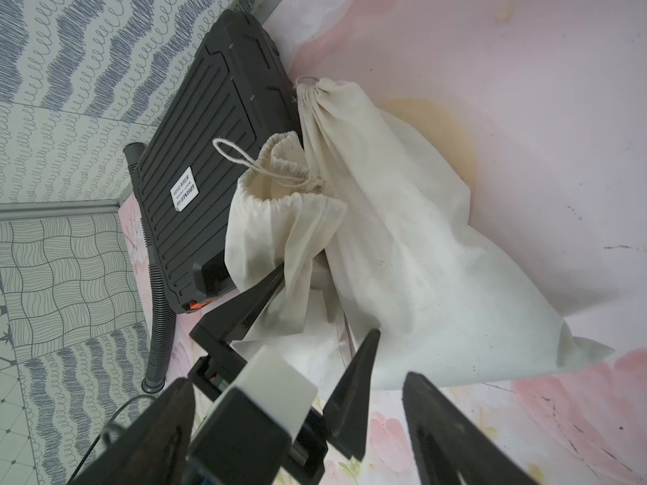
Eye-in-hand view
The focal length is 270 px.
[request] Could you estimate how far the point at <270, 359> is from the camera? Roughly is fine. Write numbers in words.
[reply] one hundred seventeen millimetres
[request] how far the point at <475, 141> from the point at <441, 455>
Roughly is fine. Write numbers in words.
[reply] two hundred forty-five millimetres
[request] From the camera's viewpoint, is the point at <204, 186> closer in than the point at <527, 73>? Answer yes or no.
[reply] no
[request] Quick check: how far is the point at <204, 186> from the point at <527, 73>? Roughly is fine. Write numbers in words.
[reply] three hundred fifty-five millimetres
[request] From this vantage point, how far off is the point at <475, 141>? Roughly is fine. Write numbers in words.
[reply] two hundred fifty-five millimetres
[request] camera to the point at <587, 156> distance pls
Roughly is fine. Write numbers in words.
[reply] two hundred twenty-one millimetres
